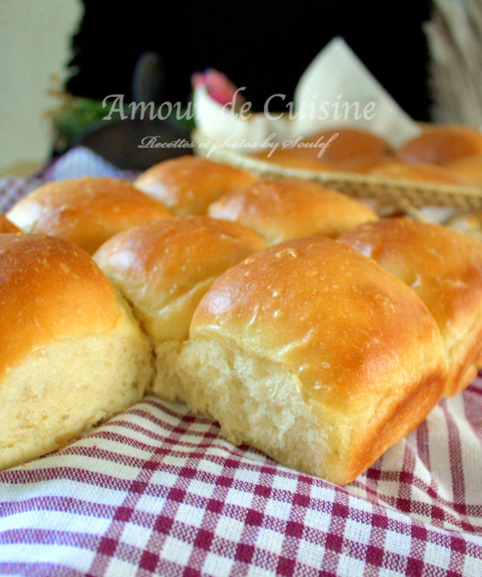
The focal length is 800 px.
> Compare the depth of the pull-apart bread roll near <314, 357> and the pink flower; which is closer to the camera? Answer in a sentence.
The pull-apart bread roll is nearer.
> Judging by the image, how wide do you think the pull-apart bread roll near <314, 357> is? Report lengths in millimeters. No need to be exact. Tell me briefly.
65 mm or so.
> How far would I have to move to get from the pull-apart bread roll near <314, 357> to the pink flower near <217, 87> in a straight line? Report lengths in millimeters. No need to be exact. Tell me briefly.
Estimated: 346 mm.
